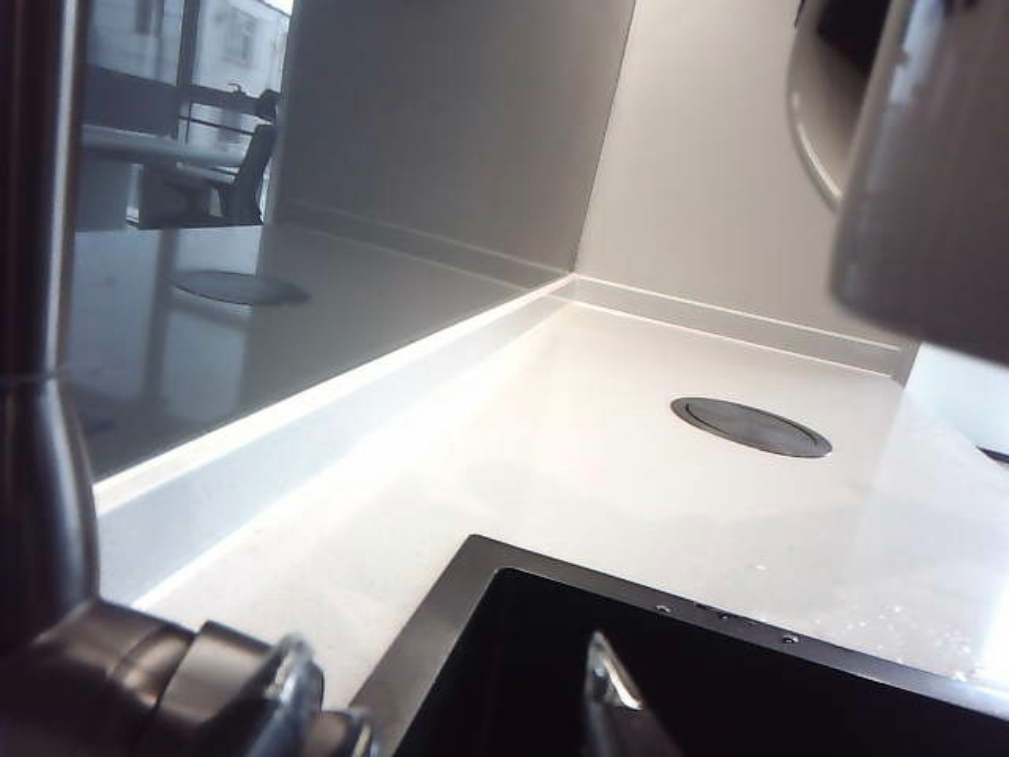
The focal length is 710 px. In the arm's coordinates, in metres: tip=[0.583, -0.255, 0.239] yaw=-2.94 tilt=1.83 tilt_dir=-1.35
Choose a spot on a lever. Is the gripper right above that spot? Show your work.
Lever: pixel (174, 677)
Spot straight below the gripper: below the picture
Offset right in the picture ≈ -0.056 m
Offset up in the picture ≈ 0.044 m
Picture right, in the arm's axes = (cos(yaw), sin(yaw)) = (cos(-2.94), sin(-2.94)) = (-0.980, -0.200)
Picture up, in the arm's axes = (-sin(yaw), cos(yaw)) = (0.200, -0.980)
Move = offset right * picture right + offset up * picture up = -0.056 * (-0.980, -0.200) + 0.044 * (0.200, -0.980) = (0.064, -0.032) m
Goal = tip + move = (0.583, -0.255) + (0.064, -0.032) = (0.647, -0.287) m
Distance to move = sqrt(0.064^2 + (-0.032)^2) = 0.072 m
Lined up (within 0.02 m)? 0.072 >= 0.02, so no
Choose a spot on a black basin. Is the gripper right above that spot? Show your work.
Black basin: pixel (740, 694)
Spot straight below the gripper: below the picture
Offset right in the picture ≈ 0.140 m
Offset up in the picture ≈ 0.233 m
Picture right, in the arm's axes = (cos(yaw), sin(yaw)) = (cos(-2.94), sin(-2.94)) = (-0.980, -0.200)
Picture up, in the arm's axes = (-sin(yaw), cos(yaw)) = (0.200, -0.980)
Move = offset right * picture right + offset up * picture up = 0.140 * (-0.980, -0.200) + 0.233 * (0.200, -0.980) = (-0.091, -0.256) m
Goal = tip + move = (0.583, -0.255) + (-0.091, -0.256) = (0.492, -0.511) m
Distance to move = sqrt((-0.091)^2 + (-0.256)^2) = 0.272 m
Lined up (within 0.02 m)? 0.272 >= 0.02, so no
